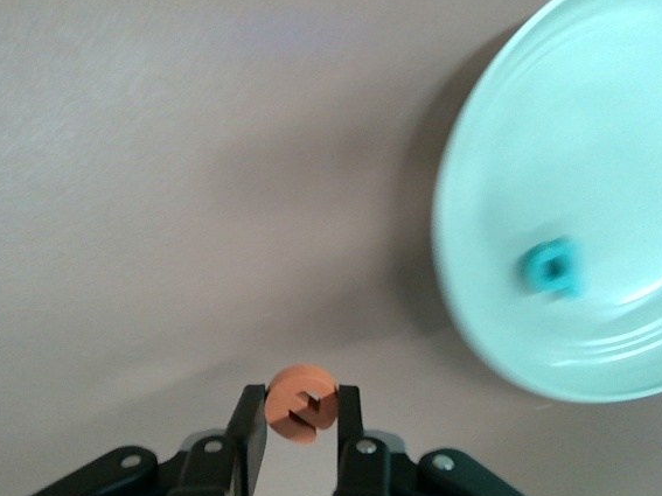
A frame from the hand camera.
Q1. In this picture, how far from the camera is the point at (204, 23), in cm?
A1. 18.3cm

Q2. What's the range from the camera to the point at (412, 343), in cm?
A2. 23.4cm

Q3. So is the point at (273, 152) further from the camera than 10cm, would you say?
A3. yes

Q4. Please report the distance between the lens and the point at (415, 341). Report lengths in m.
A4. 0.234m

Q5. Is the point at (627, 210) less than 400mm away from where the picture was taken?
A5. yes

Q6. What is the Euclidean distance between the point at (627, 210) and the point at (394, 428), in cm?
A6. 16.6cm

